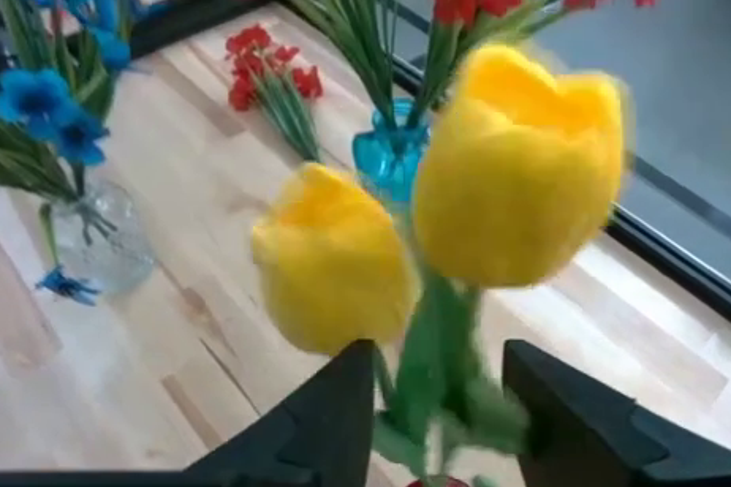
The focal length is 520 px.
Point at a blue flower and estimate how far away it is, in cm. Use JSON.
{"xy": [34, 94], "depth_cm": 26.2}
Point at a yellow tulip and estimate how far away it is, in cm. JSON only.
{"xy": [519, 177], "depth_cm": 7.4}
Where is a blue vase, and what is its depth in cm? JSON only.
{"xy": [390, 147], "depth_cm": 42.9}
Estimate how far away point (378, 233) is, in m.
0.09
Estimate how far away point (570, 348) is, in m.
0.44
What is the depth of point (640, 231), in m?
0.50
